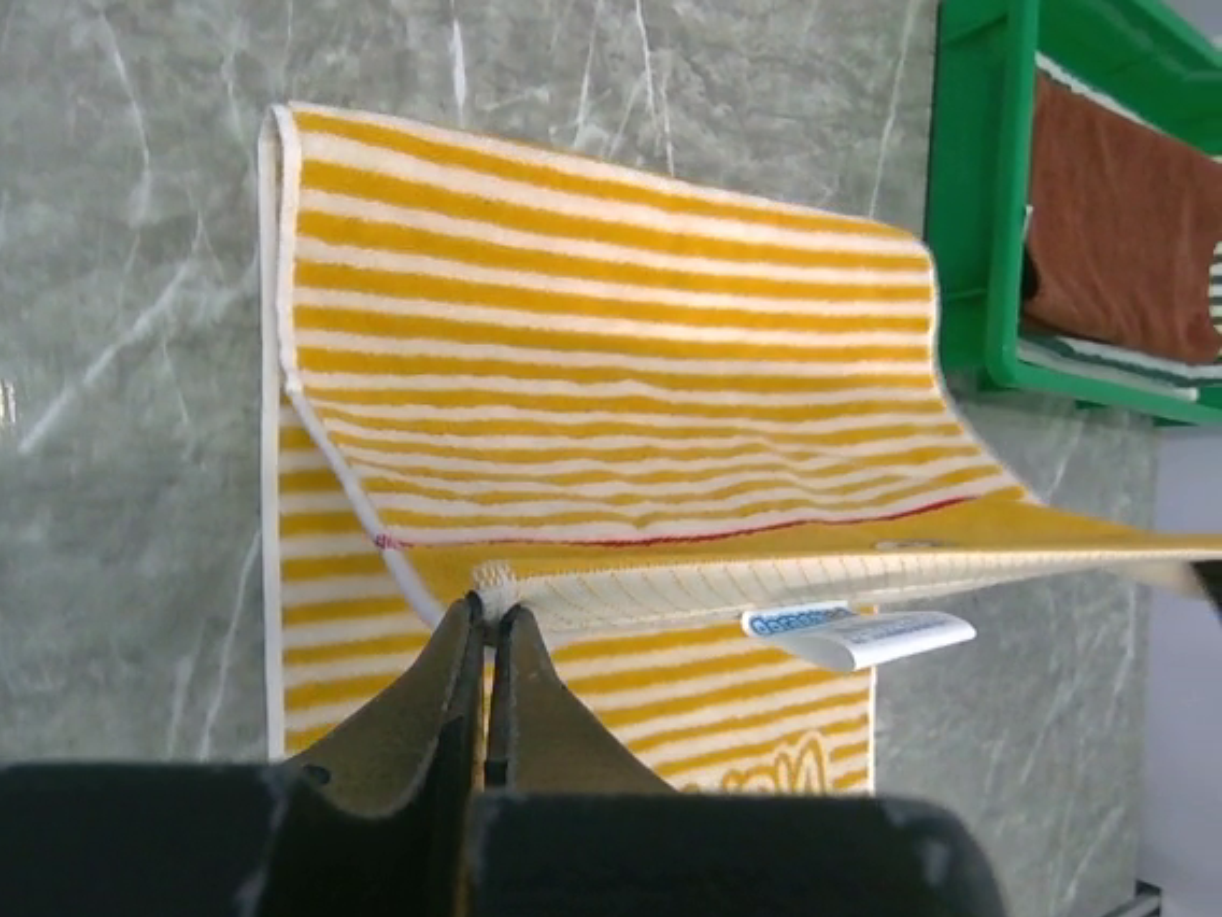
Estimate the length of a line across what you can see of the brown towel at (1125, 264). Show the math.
Physical span ≈ 14.3 cm
Edges: (1121, 345), (1134, 124)
Span in pixels = √((1134 - 1121)² + (345 - 124)²) = 221 px
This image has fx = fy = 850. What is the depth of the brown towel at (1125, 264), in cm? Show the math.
Distance = focal length · physical span / span in pixels = 850 · 14.3 / 221 = 55.0 cm
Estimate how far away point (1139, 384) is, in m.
0.589
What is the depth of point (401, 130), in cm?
29.4
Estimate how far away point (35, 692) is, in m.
0.267
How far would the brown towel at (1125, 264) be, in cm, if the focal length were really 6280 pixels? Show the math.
Distance = focal length · physical span / span in pixels = 6280 · 14.3 / 221 = 406.4 cm
